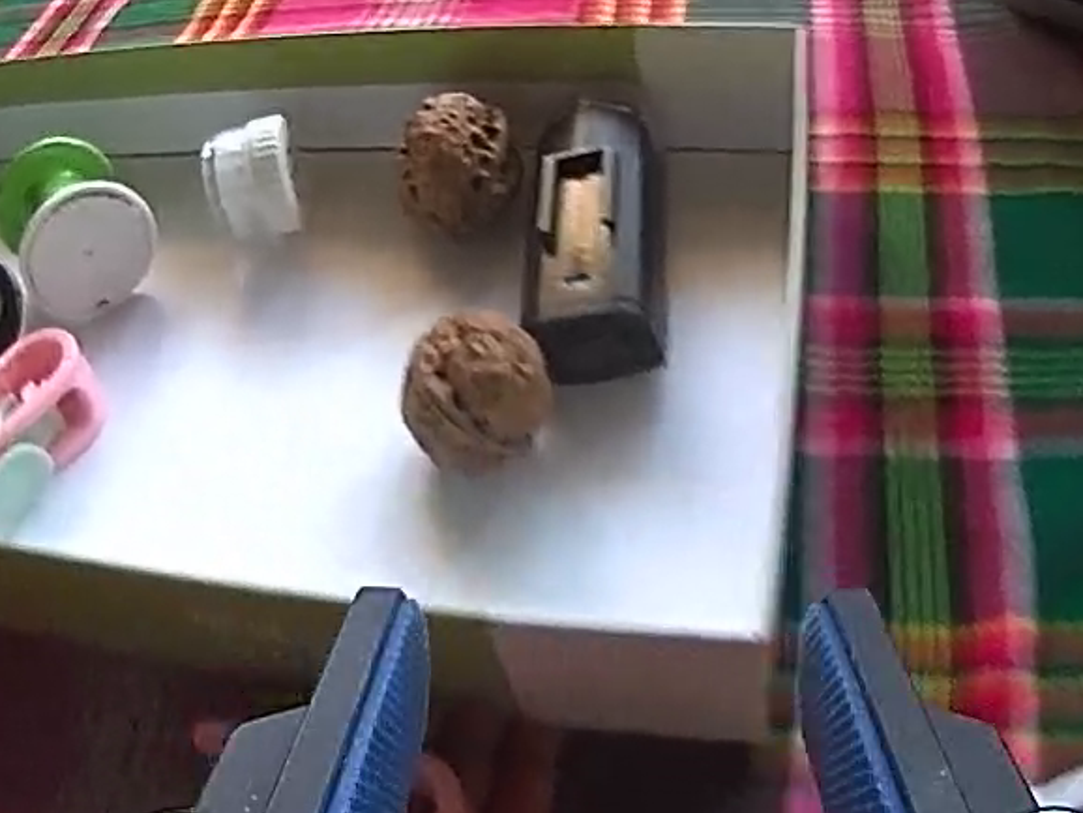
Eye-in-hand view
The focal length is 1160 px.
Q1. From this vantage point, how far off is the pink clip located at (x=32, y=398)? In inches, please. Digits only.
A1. 8.3

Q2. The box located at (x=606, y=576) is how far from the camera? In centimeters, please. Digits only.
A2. 19.3

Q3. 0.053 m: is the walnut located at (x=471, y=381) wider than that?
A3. no

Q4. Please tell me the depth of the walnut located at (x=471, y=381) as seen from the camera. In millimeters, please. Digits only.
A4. 195

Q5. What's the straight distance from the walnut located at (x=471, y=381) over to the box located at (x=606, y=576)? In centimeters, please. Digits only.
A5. 4.0

